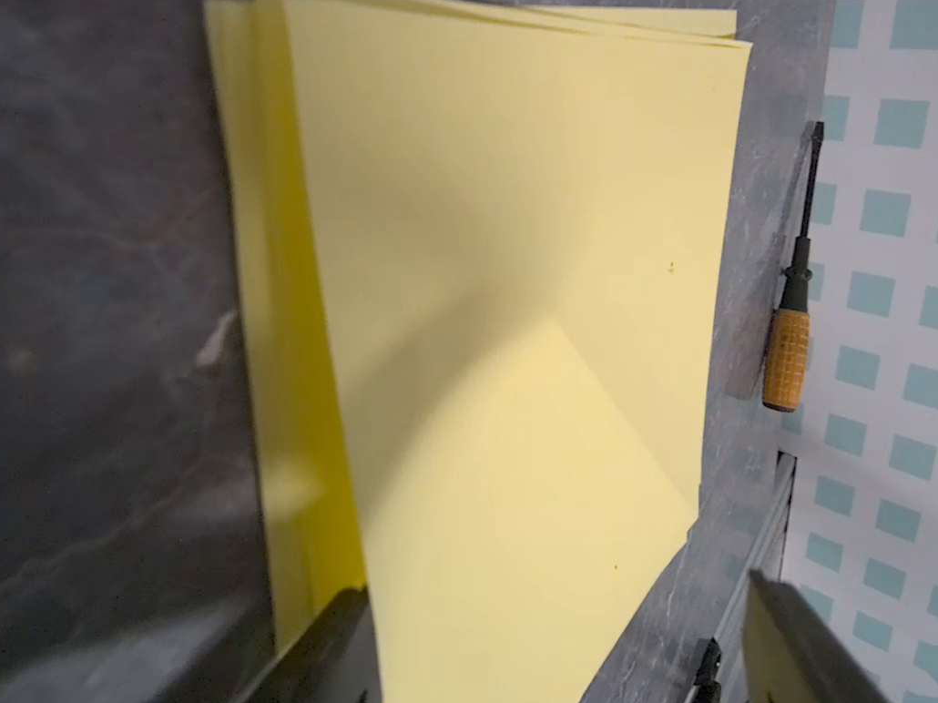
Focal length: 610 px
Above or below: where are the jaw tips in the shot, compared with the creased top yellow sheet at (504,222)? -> below
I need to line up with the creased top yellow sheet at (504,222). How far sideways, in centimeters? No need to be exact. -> left: 1cm
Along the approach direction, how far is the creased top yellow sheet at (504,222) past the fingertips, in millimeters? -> about 51mm
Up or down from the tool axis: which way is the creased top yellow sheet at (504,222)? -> up
